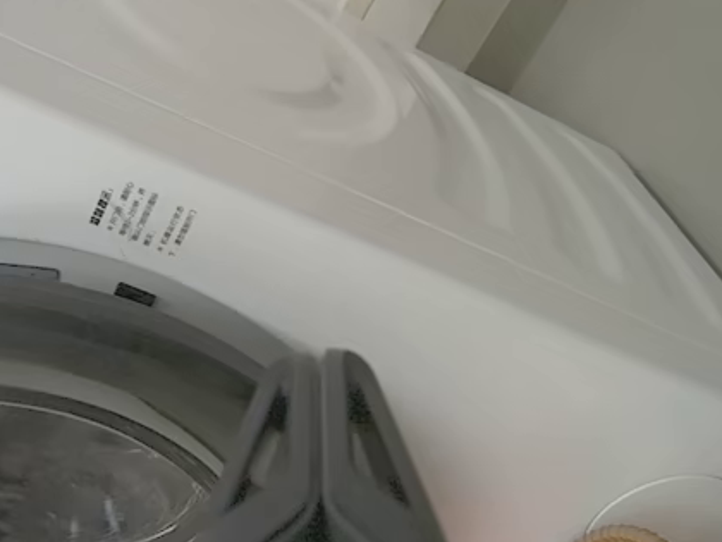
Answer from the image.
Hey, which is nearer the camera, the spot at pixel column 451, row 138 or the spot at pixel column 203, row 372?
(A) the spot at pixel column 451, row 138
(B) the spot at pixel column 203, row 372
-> (B)
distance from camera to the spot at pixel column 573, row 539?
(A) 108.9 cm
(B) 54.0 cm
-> (B)
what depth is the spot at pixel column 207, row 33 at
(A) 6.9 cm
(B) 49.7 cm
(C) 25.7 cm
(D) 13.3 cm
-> (B)
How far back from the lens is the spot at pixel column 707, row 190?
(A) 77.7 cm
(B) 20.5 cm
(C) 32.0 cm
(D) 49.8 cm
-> (A)
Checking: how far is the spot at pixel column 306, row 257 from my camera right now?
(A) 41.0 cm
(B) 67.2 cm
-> (A)
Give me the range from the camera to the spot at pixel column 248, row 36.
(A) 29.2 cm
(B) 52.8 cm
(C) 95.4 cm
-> (B)
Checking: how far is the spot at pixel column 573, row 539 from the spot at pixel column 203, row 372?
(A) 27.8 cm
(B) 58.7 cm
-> (A)
